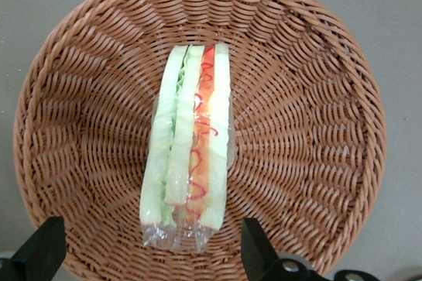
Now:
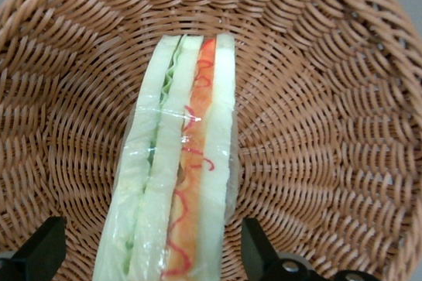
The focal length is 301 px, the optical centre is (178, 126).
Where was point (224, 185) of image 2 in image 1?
[225, 145]
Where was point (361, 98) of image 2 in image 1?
[324, 90]
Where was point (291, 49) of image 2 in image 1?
[270, 54]
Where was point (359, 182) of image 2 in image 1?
[327, 156]
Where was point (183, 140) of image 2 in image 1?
[195, 116]
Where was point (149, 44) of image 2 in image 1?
[163, 52]
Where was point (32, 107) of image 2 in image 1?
[72, 103]
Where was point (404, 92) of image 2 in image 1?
[351, 83]
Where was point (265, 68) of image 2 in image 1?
[252, 69]
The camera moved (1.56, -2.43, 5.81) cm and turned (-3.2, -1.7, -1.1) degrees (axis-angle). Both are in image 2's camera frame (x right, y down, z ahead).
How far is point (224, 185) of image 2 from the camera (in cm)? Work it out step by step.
In image 1: (225, 145)
Lens distortion: small
Corrected for the turn = (225, 145) rotated by (3.2, 1.7, 1.1) degrees = (234, 129)
Parallax in y = 129 − 185 = -56 px
Pixels from centre = 129 − 126 = 3 px
Depth = (focal length × move down − pixels from centre × move ahead) ÷ parallax = (301 × (-2.43) − 3 × 5.81) ÷ (-56) = (-731.43 − 17.43) ÷ (-56) = -748.86 ÷ (-56) = 13.4 cm
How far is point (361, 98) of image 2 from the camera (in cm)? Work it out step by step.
In image 1: (324, 90)
Lens distortion: small
Corrected for the turn = (324, 90) rotated by (3.2, 1.7, 1.1) degrees = (337, 75)
Parallax in x = 337 − 361 = -24 px
Pixels from centre = 337 − 178 = 159 px
Depth = (focal length × move right − pixels from centre × move ahead) ÷ parallax = (301 × 1.56 − 159 × 5.81) ÷ (-24) = (469.56 − 923.79) ÷ (-24) = -454.23 ÷ (-24) = 18.9 cm
